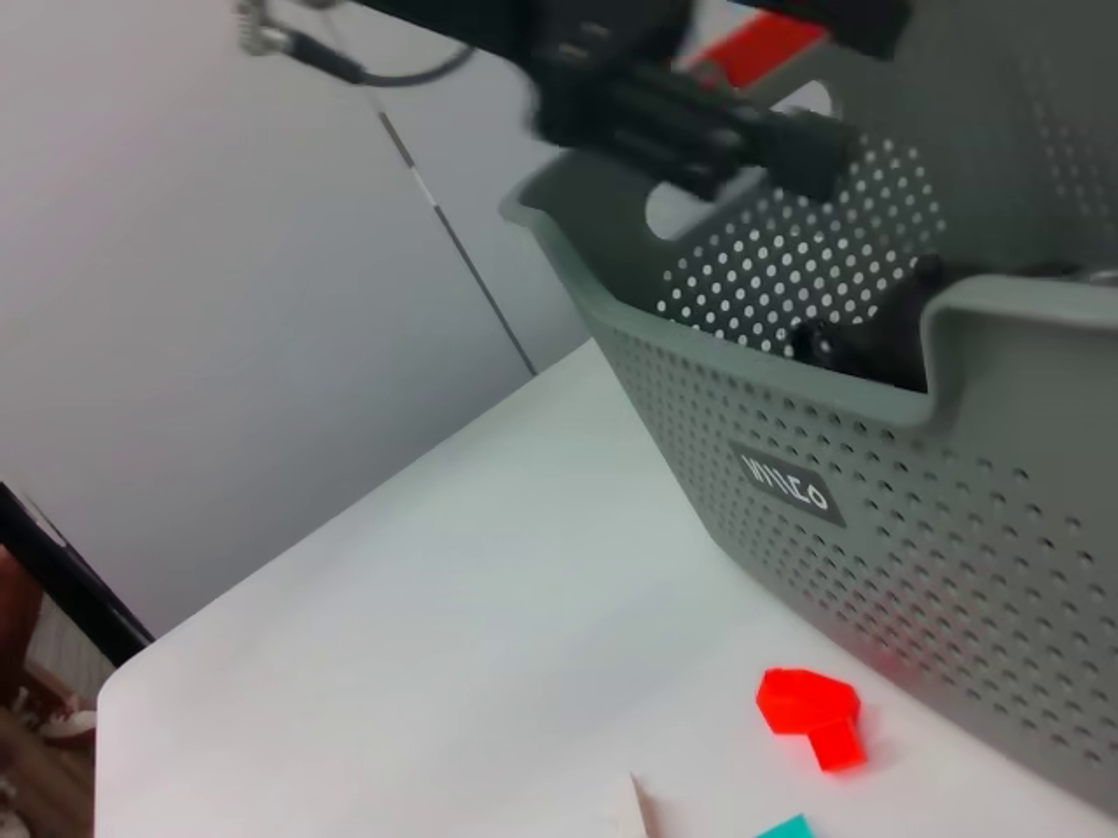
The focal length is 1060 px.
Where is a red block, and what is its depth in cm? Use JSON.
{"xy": [809, 707], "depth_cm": 38.9}
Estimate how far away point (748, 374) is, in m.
0.297
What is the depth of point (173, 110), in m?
0.762
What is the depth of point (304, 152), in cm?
79.6
